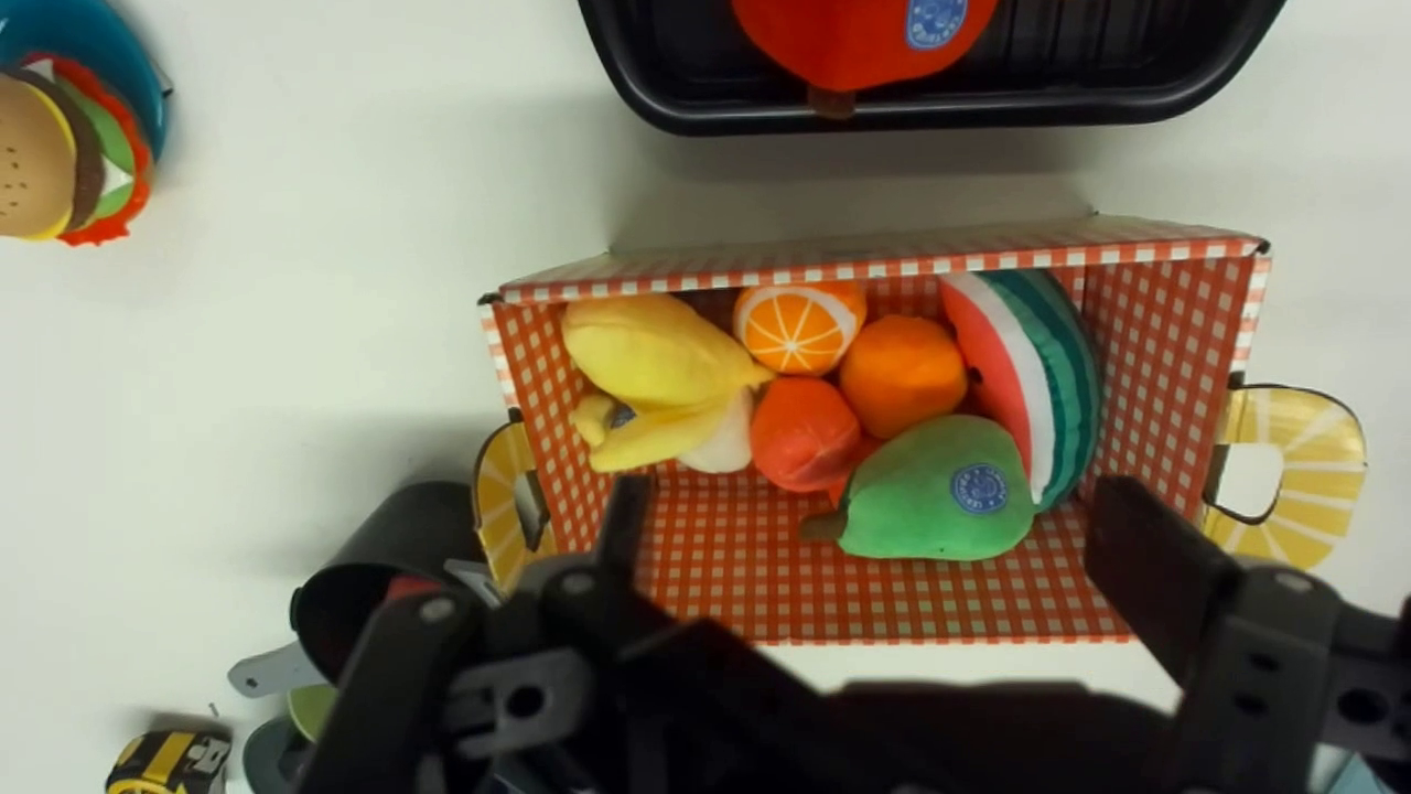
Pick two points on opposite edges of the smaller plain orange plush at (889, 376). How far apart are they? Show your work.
Real size ≈ 5.1 cm
Edge pixels: (845, 395), (957, 348)
Apparent size = √((957 - 845)² + (395 - 348)²) = 121 px
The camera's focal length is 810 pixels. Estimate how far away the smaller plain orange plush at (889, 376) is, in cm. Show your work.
Depth = focal length · real size / apparent size = 810 · 5.1 / 121 = 34.1 cm
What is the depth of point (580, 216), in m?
0.377
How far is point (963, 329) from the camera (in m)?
0.335
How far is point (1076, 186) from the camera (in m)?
0.347
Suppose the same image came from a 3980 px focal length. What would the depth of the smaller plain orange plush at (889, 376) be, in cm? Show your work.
Depth = focal length · real size / apparent size = 3980 · 5.1 / 121 = 167.8 cm
